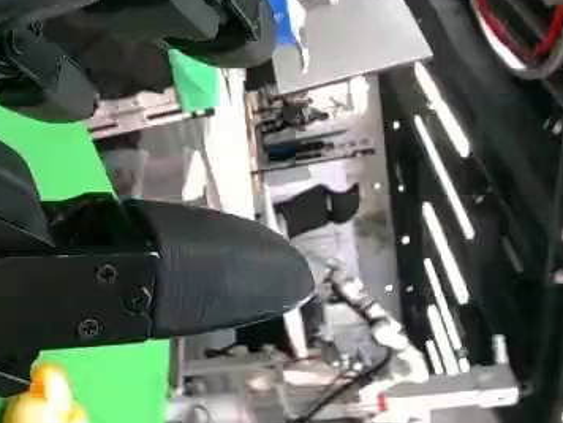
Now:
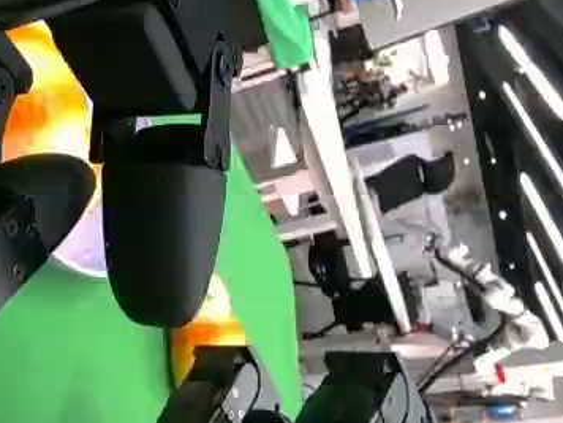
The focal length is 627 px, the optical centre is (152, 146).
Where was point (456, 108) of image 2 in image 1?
[371, 136]
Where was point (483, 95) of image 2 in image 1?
[397, 125]
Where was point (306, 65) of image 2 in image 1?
[211, 111]
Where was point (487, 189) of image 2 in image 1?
[393, 214]
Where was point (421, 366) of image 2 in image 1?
[311, 393]
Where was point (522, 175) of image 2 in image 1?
[425, 204]
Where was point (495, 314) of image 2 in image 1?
[382, 348]
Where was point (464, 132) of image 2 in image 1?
[376, 160]
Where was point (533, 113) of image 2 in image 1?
[439, 147]
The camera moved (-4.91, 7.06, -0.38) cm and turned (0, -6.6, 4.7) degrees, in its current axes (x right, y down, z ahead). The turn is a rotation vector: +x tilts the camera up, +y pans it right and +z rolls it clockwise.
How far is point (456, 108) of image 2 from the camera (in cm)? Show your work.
In image 1: (371, 136)
Lens distortion: small
Corrected for the turn = (371, 136) rotated by (0, 6.6, -4.7) degrees = (454, 114)
Parallax in y = 114 - 108 = 6 px, too small to triangulate
Estimated depth ≈ 543.7 cm
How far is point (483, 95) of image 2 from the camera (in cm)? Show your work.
In image 1: (397, 125)
Lens distortion: small
Corrected for the turn = (397, 125) rotated by (0, 6.6, -4.7) degrees = (482, 100)
Parallax in y = 100 - 95 = 5 px, too small to triangulate
Estimated depth ≈ 538.9 cm
